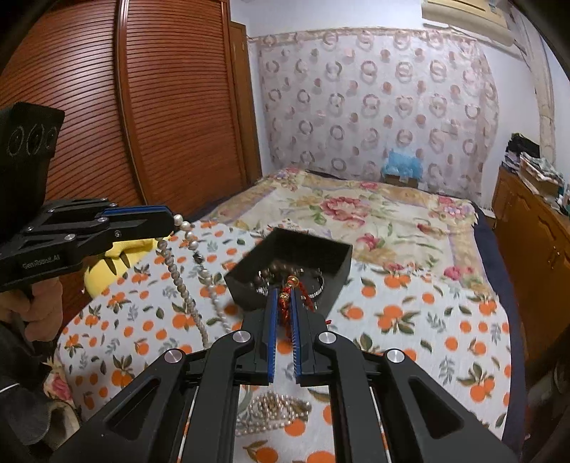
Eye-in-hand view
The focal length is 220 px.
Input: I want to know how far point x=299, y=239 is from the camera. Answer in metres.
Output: Depth: 0.336 m.
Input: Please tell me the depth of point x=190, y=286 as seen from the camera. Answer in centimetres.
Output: Estimated at 33.9 cm.
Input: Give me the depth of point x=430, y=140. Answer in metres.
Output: Somewhere near 1.451 m.
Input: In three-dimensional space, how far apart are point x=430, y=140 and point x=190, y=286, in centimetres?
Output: I'd say 204.0 cm.
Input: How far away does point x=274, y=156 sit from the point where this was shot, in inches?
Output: Close to 91.0 in.
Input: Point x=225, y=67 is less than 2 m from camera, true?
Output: Yes
